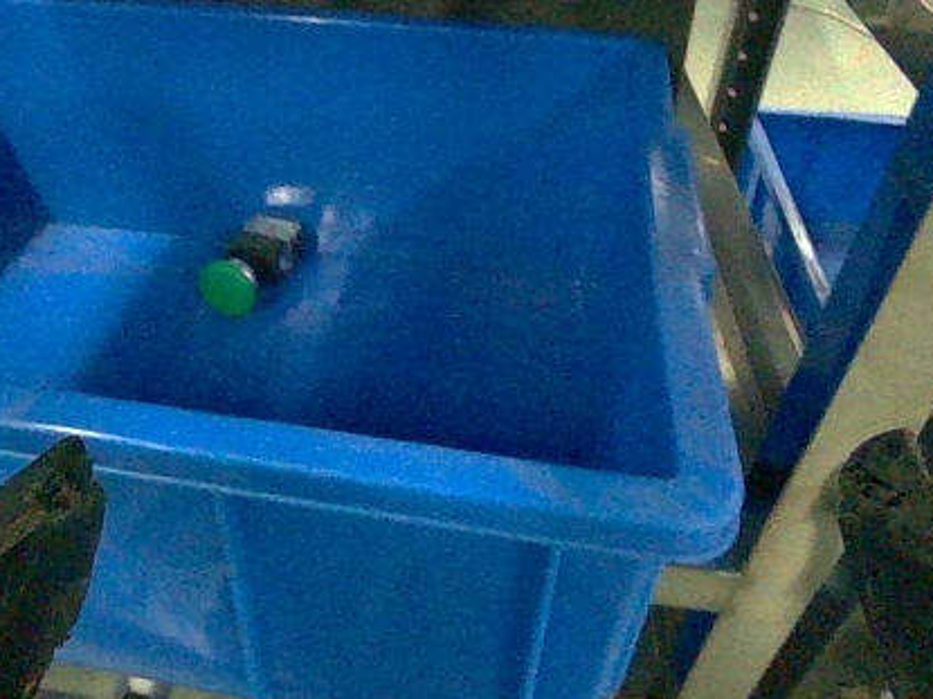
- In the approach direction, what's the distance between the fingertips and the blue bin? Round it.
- Approximately 0.10 m
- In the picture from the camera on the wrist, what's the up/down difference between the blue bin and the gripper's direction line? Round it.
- Down: 0.10 m
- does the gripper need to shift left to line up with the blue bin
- Yes
